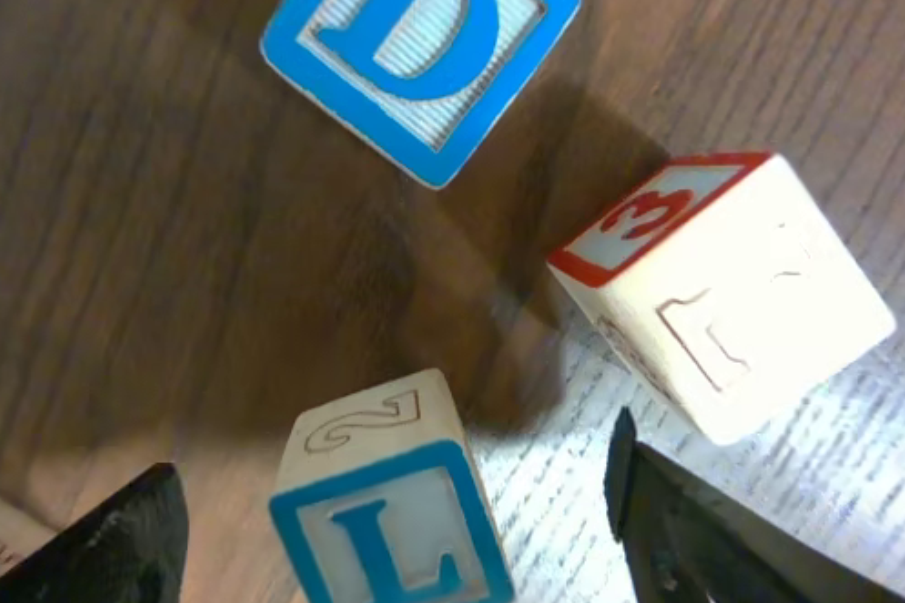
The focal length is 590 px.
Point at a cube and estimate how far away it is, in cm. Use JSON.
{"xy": [712, 277], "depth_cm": 8.0}
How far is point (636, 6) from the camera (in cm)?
10.2
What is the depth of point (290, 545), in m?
0.088
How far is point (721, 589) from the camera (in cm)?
6.4
